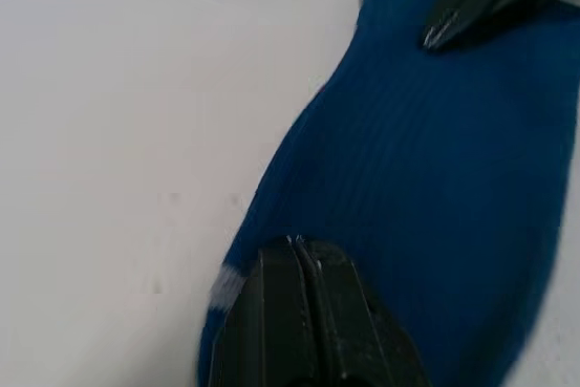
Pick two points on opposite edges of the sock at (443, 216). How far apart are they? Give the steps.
Actual size ≈ 7.3 cm
Edge pixels: (264, 176), (556, 241)
Apparent size = √((556 − 264)² + (241 − 176)²) = 299 px
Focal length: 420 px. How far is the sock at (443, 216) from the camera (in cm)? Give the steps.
Distance = focal length × actual size / apparent size = 420 × 7.3 / 299 = 10.3 cm
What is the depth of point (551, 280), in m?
0.092
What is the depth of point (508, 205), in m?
0.104
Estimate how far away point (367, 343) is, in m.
0.061
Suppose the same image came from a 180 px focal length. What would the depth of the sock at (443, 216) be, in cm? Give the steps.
Distance = focal length × actual size / apparent size = 180 × 7.3 / 299 = 4.4 cm
